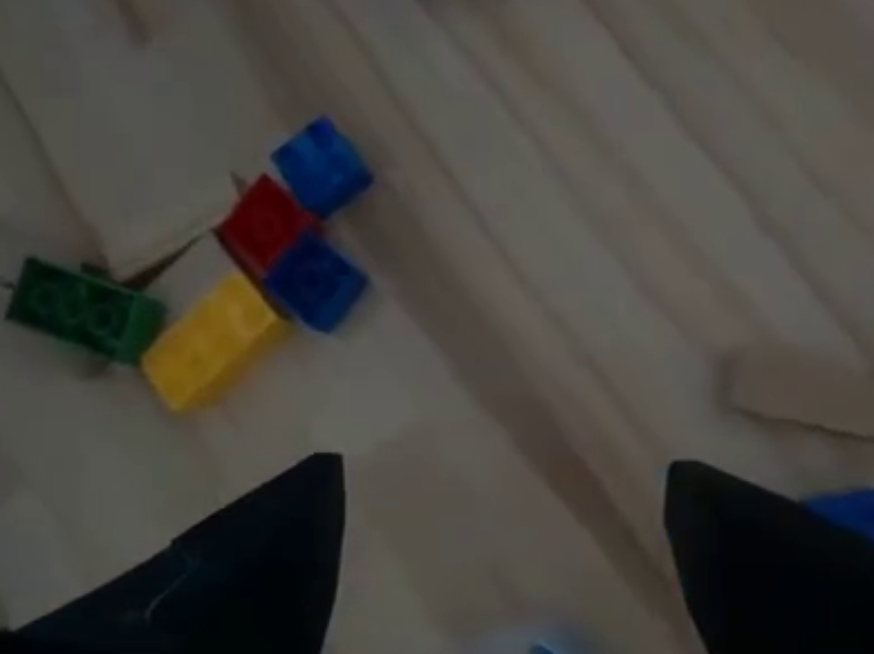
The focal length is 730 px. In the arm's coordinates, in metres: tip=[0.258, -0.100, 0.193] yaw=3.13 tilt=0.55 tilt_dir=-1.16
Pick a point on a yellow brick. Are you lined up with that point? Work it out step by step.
Yellow brick: at (227, 332)
Going straight down, the gripper lands at: (587, 467)
Offset right in the picture ≈ -0.154 m
Offset up in the picture ≈ 0.059 m
Picture right, in the arm's axes = (cos(yaw), sin(yaw)) = (cos(3.13), sin(3.13)) = (-1.000, 0.012)
Picture up, in the arm's axes = (-sin(yaw), cos(yaw)) = (-0.012, -1.000)
Move = offset right × picture right + offset up × picture up = -0.154 × (-1.000, 0.012) + 0.059 × (-0.012, -1.000) = (0.153, -0.061) m
Goal = tip + move = (0.258, -0.100) + (0.153, -0.061) = (0.411, -0.161) m
Distance to move = √(0.153² + (-0.061)²) = 0.165 m
Lined up (within 0.02 m)? 0.165 ≥ 0.02, so no
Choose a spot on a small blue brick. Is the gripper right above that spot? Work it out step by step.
Small blue brick: at (321, 166)
Going straight down, the gripper lands at: (587, 467)
Offset right in the picture ≈ -0.111 m
Offset up in the picture ≈ 0.132 m
Picture right, in the arm's axes = (cos(yaw), sin(yaw)) = (cos(3.13), sin(3.13)) = (-1.000, 0.012)
Picture up, in the arm's axes = (-sin(yaw), cos(yaw)) = (-0.012, -1.000)
Move = offset right × picture right + offset up × picture up = -0.111 × (-1.000, 0.012) + 0.132 × (-0.012, -1.000) = (0.109, -0.133) m
Goal = tip + move = (0.258, -0.100) + (0.109, -0.133) = (0.367, -0.233) m
Distance to move = √(0.109² + (-0.133)²) = 0.172 m
Lined up (within 0.02 m)? 0.172 ≥ 0.02, so no
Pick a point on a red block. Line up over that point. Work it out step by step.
Red block: at (267, 222)
Going straight down, the gripper lands at: (587, 467)
Offset right in the picture ≈ -0.135 m
Offset up in the picture ≈ 0.107 m
Picture right, in the arm's axes = (cos(yaw), sin(yaw)) = (cos(3.13), sin(3.13)) = (-1.000, 0.012)
Picture up, in the arm's axes = (-sin(yaw), cos(yaw)) = (-0.012, -1.000)
Move = offset right × picture right + offset up × picture up = -0.135 × (-1.000, 0.012) + 0.107 × (-0.012, -1.000) = (0.134, -0.109) m
Goal = tip + move = (0.258, -0.100) + (0.134, -0.109) = (0.392, -0.209) m
Distance to move = √(0.134² + (-0.109)²) = 0.173 m
Lined up to begin with (within 0.02 m)? 0.173 ≥ 0.02, so no
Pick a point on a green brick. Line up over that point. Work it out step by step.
Green brick: at (84, 310)
Going straight down, the gripper lands at: (587, 467)
Offset right in the picture ≈ -0.215 m
Offset up in the picture ≈ 0.069 m
Picture right, in the arm's axes = (cos(yaw), sin(yaw)) = (cos(3.13), sin(3.13)) = (-1.000, 0.012)
Picture up, in the arm's axes = (-sin(yaw), cos(yaw)) = (-0.012, -1.000)
Move = offset right × picture right + offset up × picture up = -0.215 × (-1.000, 0.012) + 0.069 × (-0.012, -1.000) = (0.214, -0.072) m
Goal = tip + move = (0.258, -0.100) + (0.214, -0.072) = (0.472, -0.172) m
Distance to move = √(0.214² + (-0.072)²) = 0.226 m
Lined up to begin with (within 0.02 m)? 0.226 ≥ 0.02, so no
